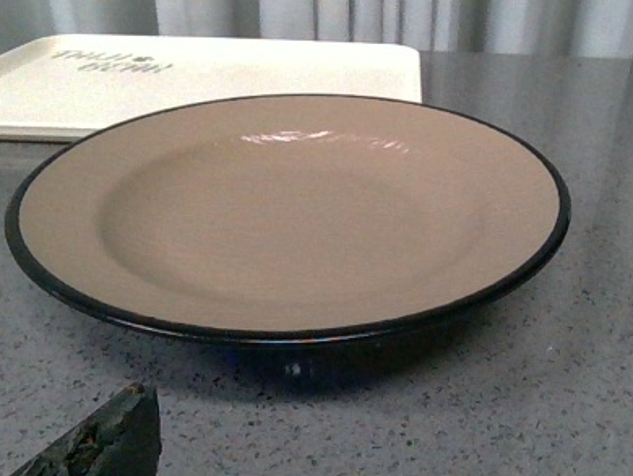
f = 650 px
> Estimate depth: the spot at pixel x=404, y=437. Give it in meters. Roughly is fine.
0.21
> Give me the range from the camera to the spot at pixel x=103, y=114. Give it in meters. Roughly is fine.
0.50
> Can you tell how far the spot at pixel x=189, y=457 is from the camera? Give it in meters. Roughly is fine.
0.20
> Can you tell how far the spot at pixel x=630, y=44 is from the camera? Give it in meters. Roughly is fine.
0.67
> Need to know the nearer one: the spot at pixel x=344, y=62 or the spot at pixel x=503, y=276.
spot at pixel x=503, y=276
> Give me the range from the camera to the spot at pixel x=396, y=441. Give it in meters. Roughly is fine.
0.21
